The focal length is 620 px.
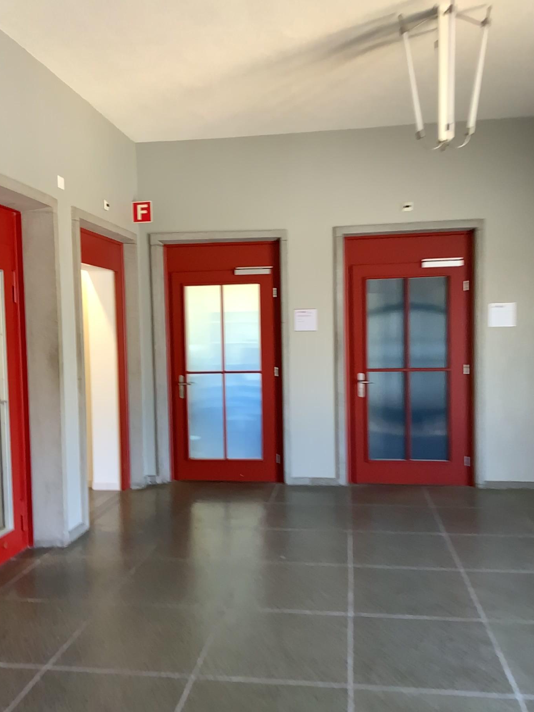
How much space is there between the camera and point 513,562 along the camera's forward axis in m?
3.94

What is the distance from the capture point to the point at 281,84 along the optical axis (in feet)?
15.3

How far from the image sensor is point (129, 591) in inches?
142

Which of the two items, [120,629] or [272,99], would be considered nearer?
[120,629]

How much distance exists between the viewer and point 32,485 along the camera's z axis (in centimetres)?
438

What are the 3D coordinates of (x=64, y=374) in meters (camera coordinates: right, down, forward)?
(-1.44, 0.13, 4.44)

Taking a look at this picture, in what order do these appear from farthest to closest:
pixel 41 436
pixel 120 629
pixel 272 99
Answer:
pixel 272 99, pixel 41 436, pixel 120 629

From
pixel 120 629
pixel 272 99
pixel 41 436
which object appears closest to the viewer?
pixel 120 629

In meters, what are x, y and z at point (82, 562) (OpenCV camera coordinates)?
(-1.21, 1.35, 4.07)

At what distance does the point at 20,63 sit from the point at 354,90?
2399mm

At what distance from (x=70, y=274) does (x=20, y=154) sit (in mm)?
902

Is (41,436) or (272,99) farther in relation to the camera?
(272,99)

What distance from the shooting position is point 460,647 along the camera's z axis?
2.93 m

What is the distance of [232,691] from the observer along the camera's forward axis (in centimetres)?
262

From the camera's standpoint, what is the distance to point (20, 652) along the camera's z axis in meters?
2.92

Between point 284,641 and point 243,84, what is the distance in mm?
3778

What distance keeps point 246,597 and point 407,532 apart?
1496mm

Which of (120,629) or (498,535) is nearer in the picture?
(120,629)

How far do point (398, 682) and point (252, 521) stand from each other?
2.29 m

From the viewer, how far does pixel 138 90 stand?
4798 mm

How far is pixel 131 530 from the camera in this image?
4.70 meters

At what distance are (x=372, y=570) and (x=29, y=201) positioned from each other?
10.7 ft

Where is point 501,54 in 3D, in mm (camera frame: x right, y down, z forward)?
(1579, -2027, 4213)
